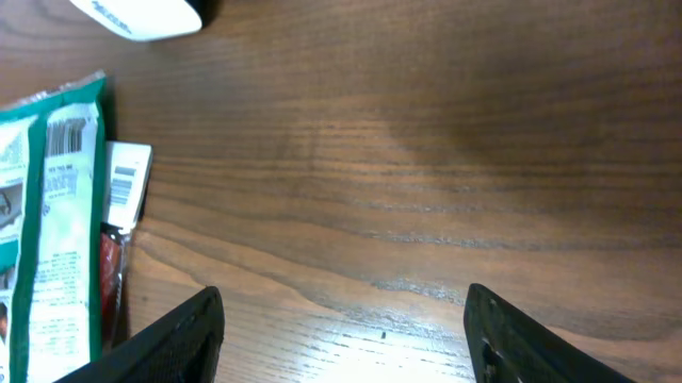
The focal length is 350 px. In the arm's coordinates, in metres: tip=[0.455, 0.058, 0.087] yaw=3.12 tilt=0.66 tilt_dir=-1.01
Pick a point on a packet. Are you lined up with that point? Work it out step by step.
Packet: pixel (55, 339)
Where the gripper would land if lowered vertically: (409, 275)
Gap right in the picture ≈ -0.247 m
Gap up in the picture ≈ -0.058 m
Picture right, in the arm's axes = (cos(yaw), sin(yaw)) = (cos(3.12), sin(3.12)) = (-1.000, 0.022)
Picture up, in the arm's axes = (-sin(yaw), cos(yaw)) = (-0.022, -1.000)
Move = gap right × picture right + gap up × picture up = -0.247 × (-1.000, 0.022) + (-0.058) × (-0.022, -1.000) = (0.248, 0.053) m
Target = tip + move = (0.455, 0.058) + (0.248, 0.053) = (0.703, 0.111) m
Distance to move = √(0.248² + 0.053²) = 0.254 m
Lined up (within 0.02 m)? 0.254 ≥ 0.02, so no
